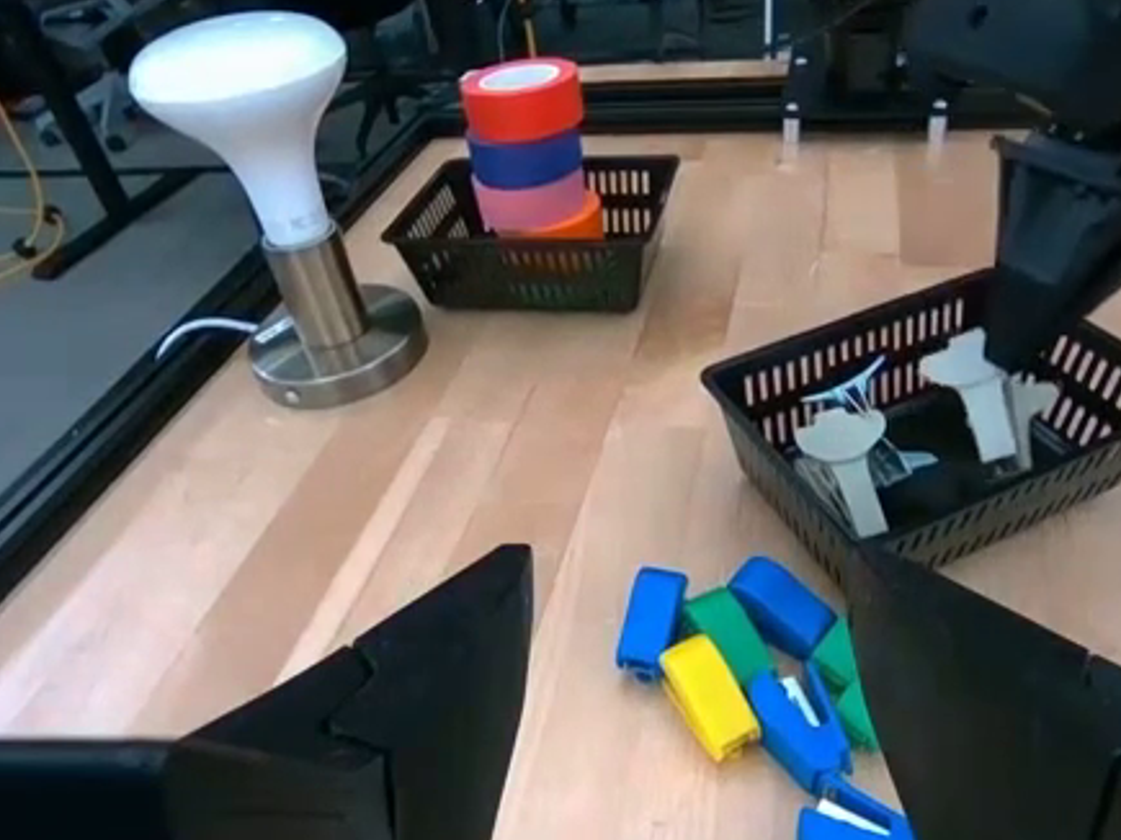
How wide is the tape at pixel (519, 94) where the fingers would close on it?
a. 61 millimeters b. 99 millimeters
a. 61 millimeters
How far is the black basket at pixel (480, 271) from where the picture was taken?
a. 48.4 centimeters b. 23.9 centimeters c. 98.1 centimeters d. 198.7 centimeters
a. 48.4 centimeters
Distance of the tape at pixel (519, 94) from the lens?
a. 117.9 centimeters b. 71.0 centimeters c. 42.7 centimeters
c. 42.7 centimeters
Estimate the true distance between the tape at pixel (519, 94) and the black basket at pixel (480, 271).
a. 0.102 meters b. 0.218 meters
a. 0.102 meters
